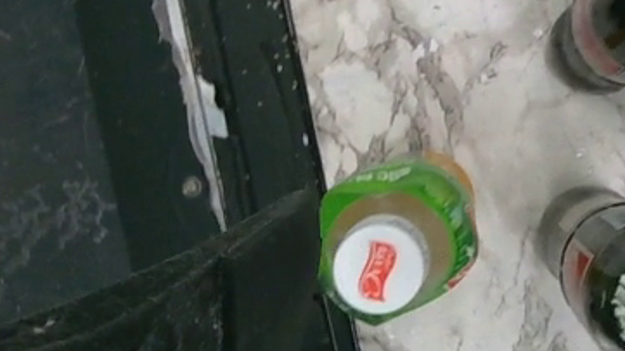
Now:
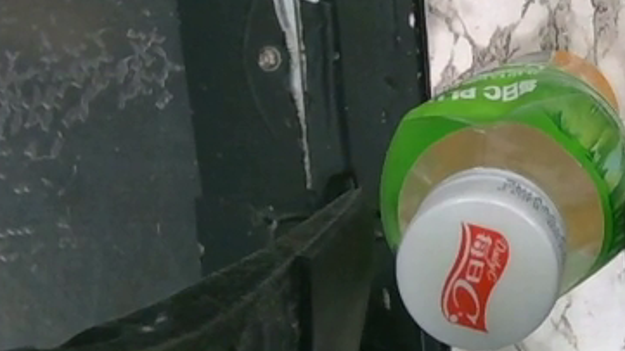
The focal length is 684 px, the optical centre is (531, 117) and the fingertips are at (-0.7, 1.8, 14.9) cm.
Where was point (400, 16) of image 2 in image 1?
[296, 138]
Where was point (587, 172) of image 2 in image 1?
[441, 218]
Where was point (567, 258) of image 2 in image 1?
[432, 266]
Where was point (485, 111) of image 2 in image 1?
[376, 187]
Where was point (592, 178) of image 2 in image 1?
[444, 221]
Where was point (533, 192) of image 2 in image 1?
[409, 226]
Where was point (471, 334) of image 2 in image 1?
[375, 304]
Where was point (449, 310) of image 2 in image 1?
[363, 290]
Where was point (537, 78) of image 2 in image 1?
[411, 166]
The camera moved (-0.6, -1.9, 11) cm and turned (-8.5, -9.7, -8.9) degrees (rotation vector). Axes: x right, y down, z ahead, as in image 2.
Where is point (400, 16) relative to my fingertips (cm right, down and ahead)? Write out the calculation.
Match in image 1: (296, 138)
Lens distortion: small, but the shift is too small to rely on once the turn is undone
Estimated depth ~ 33.5 cm
Right of the camera = (x - centre x) * depth / focal length = (400 - 531) * 33.5 / 684 = -6.4 cm
Down from the camera = (y - centre y) * depth / focal length = (16 - 117) * 33.5 / 684 = -4.9 cm
Offset = (right, down, depth) - fingertips = (-6.4, -4.9, 33.5) - (-0.7, 1.8, 14.9) = (-5.7, -6.7, 18.6) cm
Between the fingers? no
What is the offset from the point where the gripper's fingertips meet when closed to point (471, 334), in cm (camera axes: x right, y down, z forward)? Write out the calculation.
Match in image 1: (375, 304)
Lens distortion: small
Without the rotation = (375, 304) rotated by (8.5, 9.7, 8.9) degrees = (478, 179)
Shift in y = 179 - 334 = -155 px
Pixels from centre = 179 - 117 = 62 px
Depth = (focal length * move down - pixels from centre * move ahead) / shift = (684 * (-1.9) - 62 * 11) / (-155) = (-1299.6 - 682) / (-155) = -1981.6 / (-155) = 12.8 cm
Right of the camera = (x - centre x) * depth / focal length = (471 - 531) * 12.8 / 684 = -1.1 cm
Down from the camera = (y - centre y) * depth / focal length = (334 - 117) * 12.8 / 684 = 4.1 cm
Offset = (right, down, depth) - fingertips = (-1.1, 4.1, 12.8) - (-0.7, 1.8, 14.9) = (-0.4, 2.3, -2.1) cm
Between the fingers? maybe
